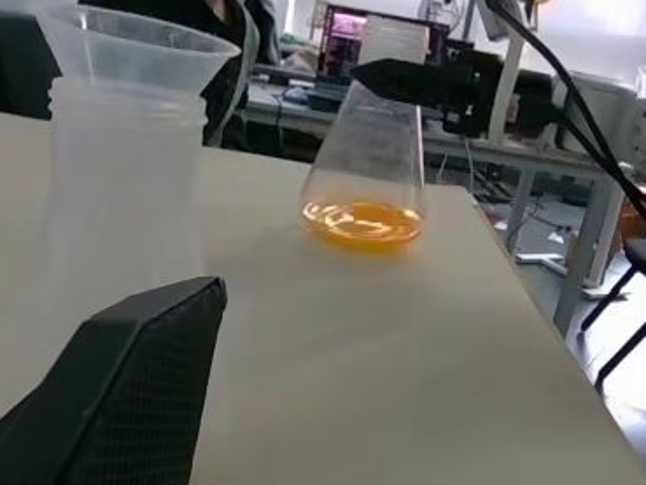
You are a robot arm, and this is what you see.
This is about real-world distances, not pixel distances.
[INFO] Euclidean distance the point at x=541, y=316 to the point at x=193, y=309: 40.6 centimeters
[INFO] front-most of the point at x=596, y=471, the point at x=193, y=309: the point at x=193, y=309
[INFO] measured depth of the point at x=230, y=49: 20.0 centimeters
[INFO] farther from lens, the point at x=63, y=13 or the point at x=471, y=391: the point at x=471, y=391
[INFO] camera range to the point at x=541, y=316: 45.9 centimeters
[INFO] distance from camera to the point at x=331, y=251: 52.6 centimeters
